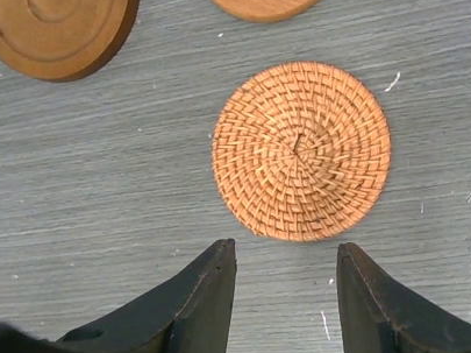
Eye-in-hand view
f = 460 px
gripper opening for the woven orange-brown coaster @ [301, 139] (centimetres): 9.8
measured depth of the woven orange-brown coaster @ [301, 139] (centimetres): 24.7
